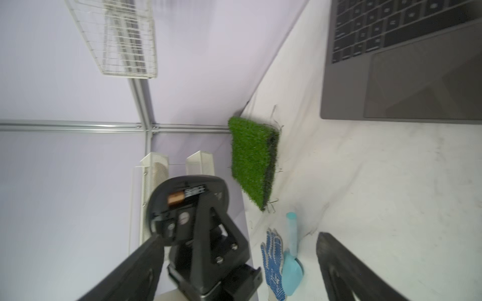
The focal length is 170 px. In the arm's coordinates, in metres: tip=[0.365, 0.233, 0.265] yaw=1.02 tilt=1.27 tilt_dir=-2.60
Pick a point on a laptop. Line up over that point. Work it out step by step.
Laptop: at (404, 64)
Going straight down, the gripper lands at: (463, 199)
Gap right in the image ≈ -0.044 m
Gap up in the image ≈ 0.148 m
Image right, in the arm's axes = (cos(yaw), sin(yaw)) = (cos(1.02), sin(1.02)) = (0.523, 0.852)
Image up, in the arm's axes = (-sin(yaw), cos(yaw)) = (-0.852, 0.523)
Move = gap right × image right + gap up × image up = -0.044 × (0.523, 0.852) + 0.148 × (-0.852, 0.523) = (-0.149, 0.040) m
Target = tip + move = (0.365, 0.233) + (-0.149, 0.040) = (0.216, 0.273) m
Distance to move = √((-0.149)² + 0.040²) = 0.154 m
Lined up before moving (within 0.02 m)? 0.154 ≥ 0.02, so no
